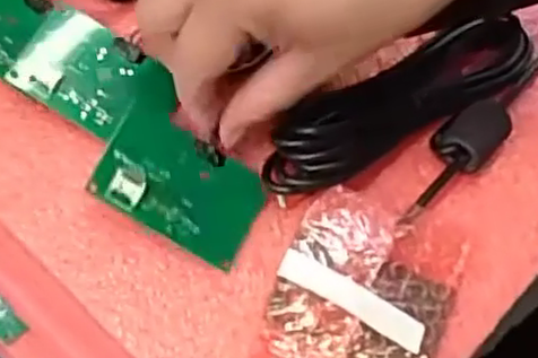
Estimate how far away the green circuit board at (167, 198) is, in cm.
32.6
